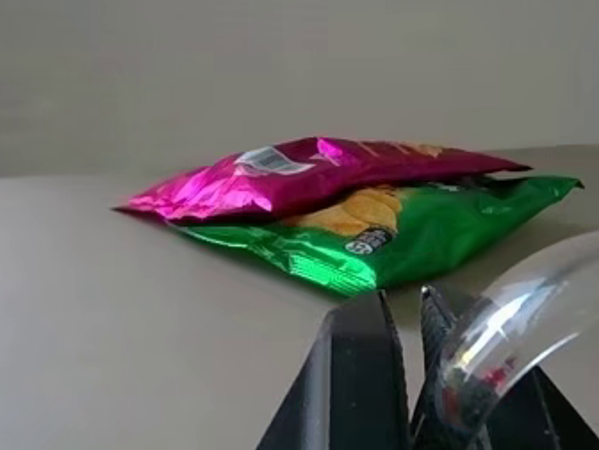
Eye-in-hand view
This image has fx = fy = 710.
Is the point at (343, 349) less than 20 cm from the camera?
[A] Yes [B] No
A
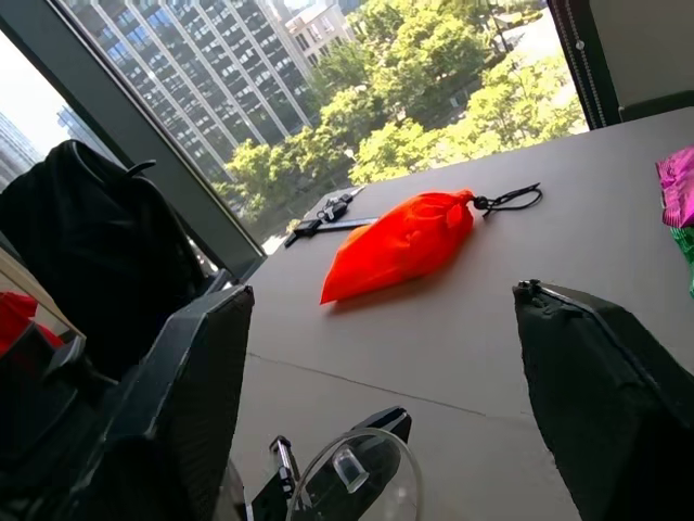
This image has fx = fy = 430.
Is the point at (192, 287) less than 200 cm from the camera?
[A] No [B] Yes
B
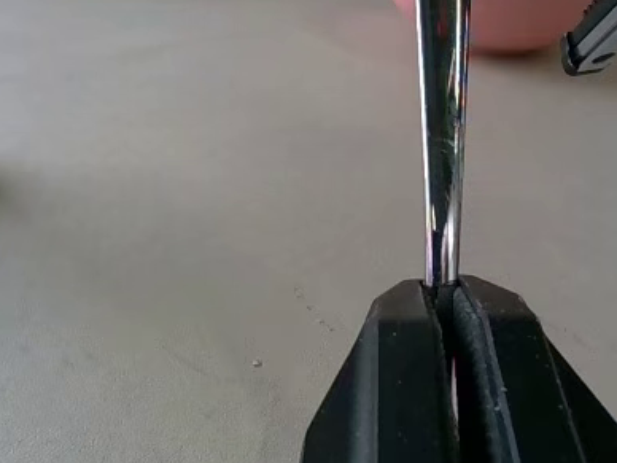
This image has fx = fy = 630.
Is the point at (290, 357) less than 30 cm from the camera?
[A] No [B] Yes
B
